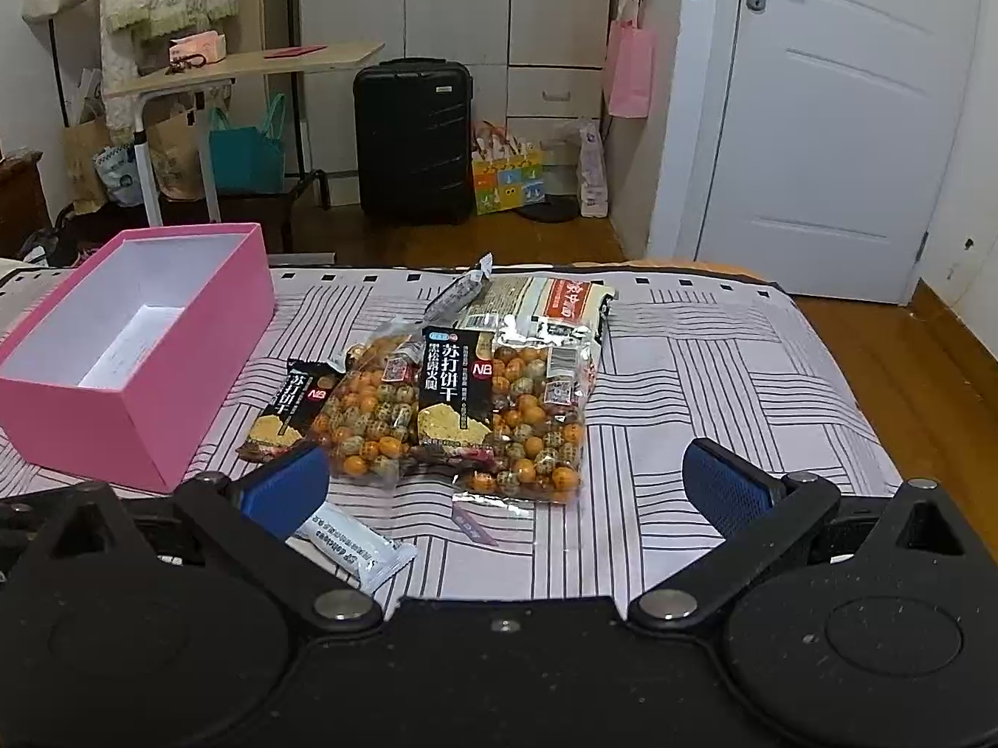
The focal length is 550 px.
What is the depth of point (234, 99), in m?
1.74
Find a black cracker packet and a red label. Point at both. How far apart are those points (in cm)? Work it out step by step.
Black cracker packet: at (457, 364), depth ≈ 42.6 cm
Red label: at (568, 297), depth ≈ 54.0 cm
Difference across the image ≈ 11.4 cm
Depth difference = 54.0 - 42.6 = 11.4 cm
Total distance = √(difference across the image² + depth difference²) = √(11.4² + 11.4²) = 16.1 cm
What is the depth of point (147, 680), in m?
0.04
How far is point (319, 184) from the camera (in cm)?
187.3
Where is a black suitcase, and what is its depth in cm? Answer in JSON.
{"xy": [411, 104], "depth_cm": 156.3}
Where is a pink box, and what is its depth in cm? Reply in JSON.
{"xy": [91, 390], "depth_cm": 30.9}
